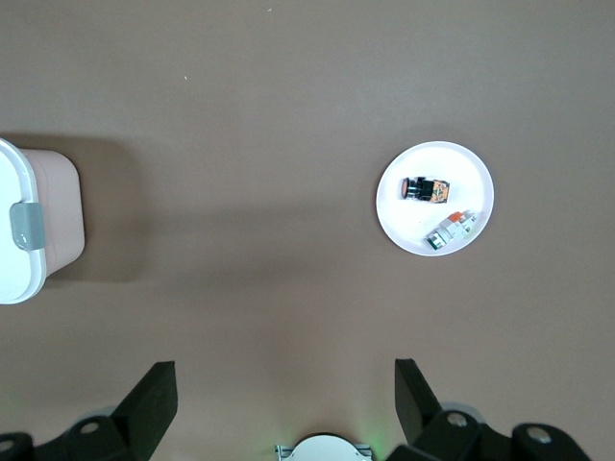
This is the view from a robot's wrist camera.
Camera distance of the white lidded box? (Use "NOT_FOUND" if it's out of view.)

50.2 cm, roughly.

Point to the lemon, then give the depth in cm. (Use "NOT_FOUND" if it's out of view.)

NOT_FOUND

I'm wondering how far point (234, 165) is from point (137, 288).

Straight line: 29.4 cm.

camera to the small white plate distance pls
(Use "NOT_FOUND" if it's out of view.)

61.8 cm, roughly.

